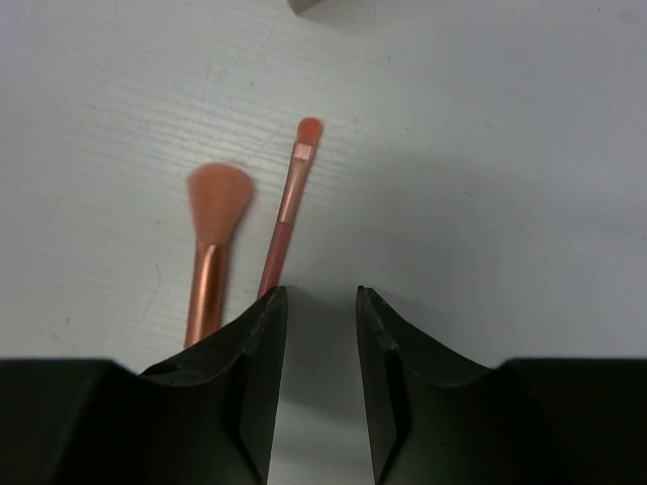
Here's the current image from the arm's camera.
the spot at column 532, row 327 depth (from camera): 14.9 centimeters
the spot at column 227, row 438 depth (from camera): 7.2 centimeters
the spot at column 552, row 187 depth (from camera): 14.4 centimeters
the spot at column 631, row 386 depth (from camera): 3.2 centimeters
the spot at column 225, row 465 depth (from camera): 7.2 centimeters
